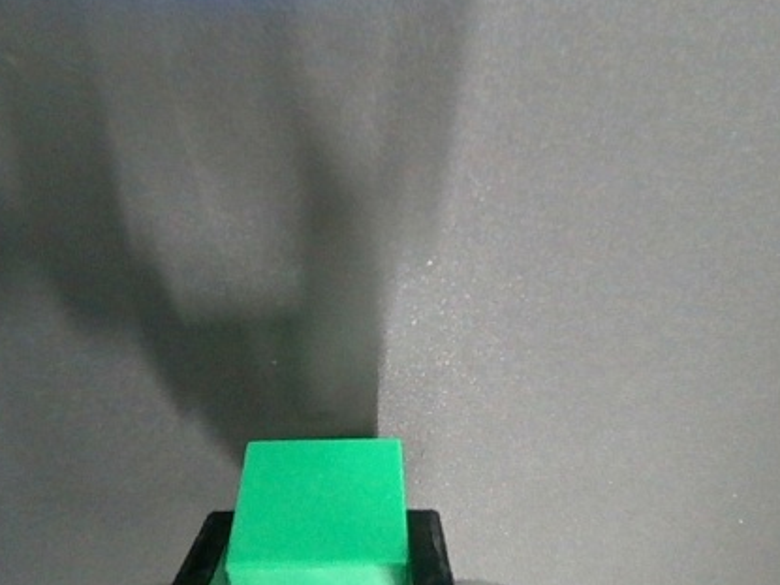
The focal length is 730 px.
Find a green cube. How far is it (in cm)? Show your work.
Position in the image: (320, 553)
Edge pixels: (227, 559), (408, 551)
Apparent size = sqrt((408 - 227)^2 + (559 - 551)^2) = 181 px
Actual size: about 3.4 cm
Distance = focal length * actual size / apparent size = 730 * 3.4 / 181 = 13.7 cm
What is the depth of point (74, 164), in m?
0.15
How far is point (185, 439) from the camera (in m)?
0.19
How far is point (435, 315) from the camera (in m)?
0.17
